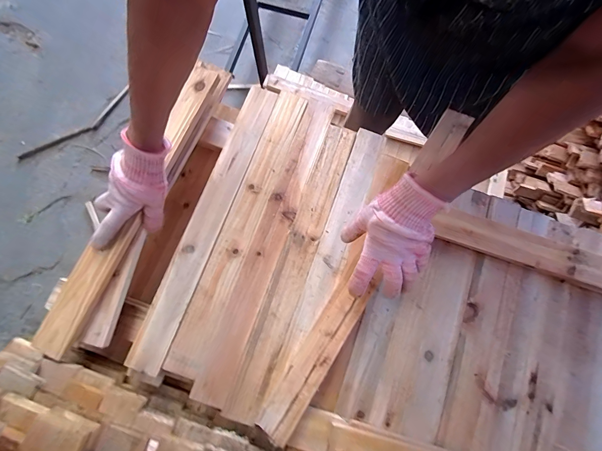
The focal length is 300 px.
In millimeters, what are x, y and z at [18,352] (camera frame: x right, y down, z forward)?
(-393, 176, 423)

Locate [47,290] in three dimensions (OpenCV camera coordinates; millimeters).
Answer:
(-1369, 350, 1644)

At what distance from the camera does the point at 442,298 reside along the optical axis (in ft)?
1.616

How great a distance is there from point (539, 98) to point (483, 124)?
2.19 inches

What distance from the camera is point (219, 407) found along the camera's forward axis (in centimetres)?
44.4

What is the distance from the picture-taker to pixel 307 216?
51.0 centimetres

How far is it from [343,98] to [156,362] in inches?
42.49

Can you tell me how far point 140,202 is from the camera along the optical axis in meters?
0.446

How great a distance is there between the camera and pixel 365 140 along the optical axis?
21.47 inches

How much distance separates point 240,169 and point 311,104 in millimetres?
176

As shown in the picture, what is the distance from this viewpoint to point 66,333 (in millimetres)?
433

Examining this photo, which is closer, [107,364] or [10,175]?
[107,364]

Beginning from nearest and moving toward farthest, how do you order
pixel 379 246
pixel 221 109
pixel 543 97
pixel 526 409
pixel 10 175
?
1. pixel 543 97
2. pixel 379 246
3. pixel 526 409
4. pixel 221 109
5. pixel 10 175

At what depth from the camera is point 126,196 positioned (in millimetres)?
435

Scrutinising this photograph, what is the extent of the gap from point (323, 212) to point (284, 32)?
193.7 centimetres

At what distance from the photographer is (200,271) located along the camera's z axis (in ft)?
1.570

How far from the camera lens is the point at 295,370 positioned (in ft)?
1.441

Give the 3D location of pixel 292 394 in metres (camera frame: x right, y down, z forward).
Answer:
(-0.012, 0.239, 0.429)

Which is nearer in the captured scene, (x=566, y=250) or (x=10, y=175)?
(x=566, y=250)

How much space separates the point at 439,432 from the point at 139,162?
579 millimetres

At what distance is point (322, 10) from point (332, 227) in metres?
2.059

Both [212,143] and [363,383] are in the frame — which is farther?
[212,143]

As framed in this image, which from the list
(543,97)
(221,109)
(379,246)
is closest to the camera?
(543,97)
